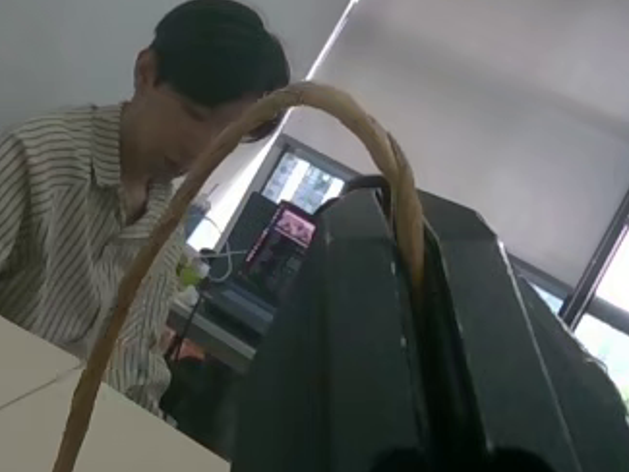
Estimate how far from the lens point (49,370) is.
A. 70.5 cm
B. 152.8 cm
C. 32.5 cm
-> A
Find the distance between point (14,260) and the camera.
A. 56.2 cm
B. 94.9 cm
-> B
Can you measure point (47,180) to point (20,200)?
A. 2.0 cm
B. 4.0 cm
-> B
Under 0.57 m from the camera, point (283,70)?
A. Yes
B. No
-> B
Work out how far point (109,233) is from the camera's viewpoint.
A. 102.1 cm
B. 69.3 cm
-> A
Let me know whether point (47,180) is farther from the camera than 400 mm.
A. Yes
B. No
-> A
